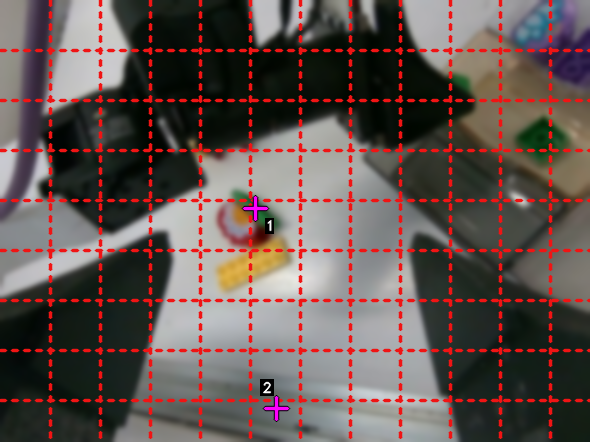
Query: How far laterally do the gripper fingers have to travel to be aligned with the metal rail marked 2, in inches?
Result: 1.0 in left
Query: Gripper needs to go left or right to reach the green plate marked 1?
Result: left
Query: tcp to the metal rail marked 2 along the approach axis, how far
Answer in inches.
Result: 1.2 in
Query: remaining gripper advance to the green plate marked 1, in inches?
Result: 8.4 in
